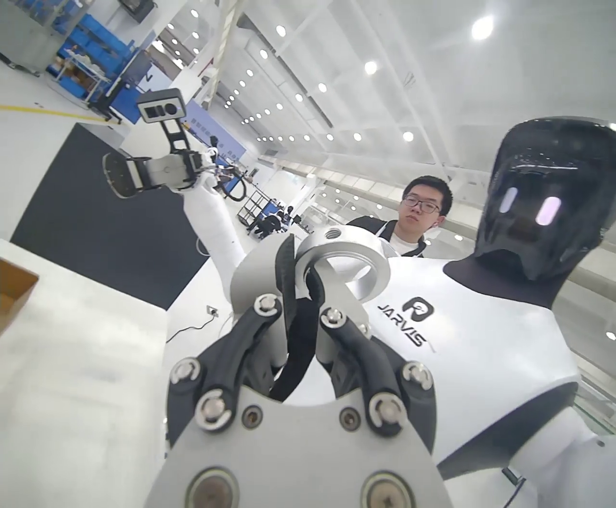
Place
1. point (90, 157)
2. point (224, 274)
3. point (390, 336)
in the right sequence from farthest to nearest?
1. point (90, 157)
2. point (224, 274)
3. point (390, 336)

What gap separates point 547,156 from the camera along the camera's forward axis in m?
0.269

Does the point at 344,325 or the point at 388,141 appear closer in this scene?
the point at 344,325

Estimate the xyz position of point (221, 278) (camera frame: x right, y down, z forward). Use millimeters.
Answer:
(-204, 54, 591)

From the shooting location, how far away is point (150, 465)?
0.337 m

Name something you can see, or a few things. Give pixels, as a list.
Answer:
- silver ring (345,261)

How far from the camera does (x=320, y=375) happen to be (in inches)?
13.42

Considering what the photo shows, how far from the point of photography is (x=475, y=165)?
527.9 centimetres

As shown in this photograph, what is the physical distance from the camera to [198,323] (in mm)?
1929

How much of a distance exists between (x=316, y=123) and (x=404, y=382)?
8725 mm

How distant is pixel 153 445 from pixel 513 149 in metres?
0.724

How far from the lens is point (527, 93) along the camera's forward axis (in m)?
3.445

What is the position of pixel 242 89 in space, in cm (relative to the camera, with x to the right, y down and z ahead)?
(-177.5, -515.3, 684.5)

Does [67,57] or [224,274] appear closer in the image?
[224,274]

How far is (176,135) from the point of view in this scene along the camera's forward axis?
15.49 inches

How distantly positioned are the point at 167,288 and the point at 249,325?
4.417ft

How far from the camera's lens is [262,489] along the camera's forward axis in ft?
0.148

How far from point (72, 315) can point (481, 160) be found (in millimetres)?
6919
